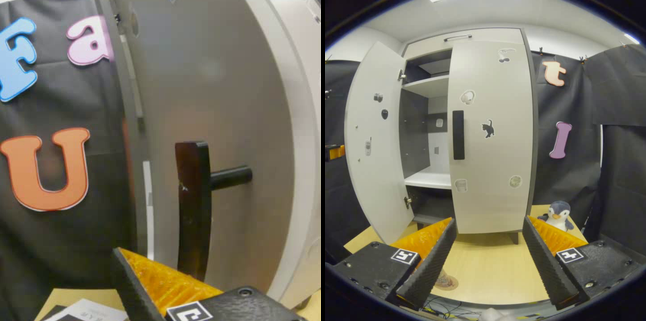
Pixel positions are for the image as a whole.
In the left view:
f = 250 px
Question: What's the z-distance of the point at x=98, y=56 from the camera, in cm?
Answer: About 73.2 cm

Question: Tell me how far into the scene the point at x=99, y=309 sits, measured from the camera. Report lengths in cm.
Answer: About 53.2 cm

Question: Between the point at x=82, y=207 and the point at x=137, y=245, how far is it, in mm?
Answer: About 507 mm

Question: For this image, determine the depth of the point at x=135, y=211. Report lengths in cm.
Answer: About 32.4 cm

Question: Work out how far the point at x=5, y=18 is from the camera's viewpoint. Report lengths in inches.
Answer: About 24.7 in

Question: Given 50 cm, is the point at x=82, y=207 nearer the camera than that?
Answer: No

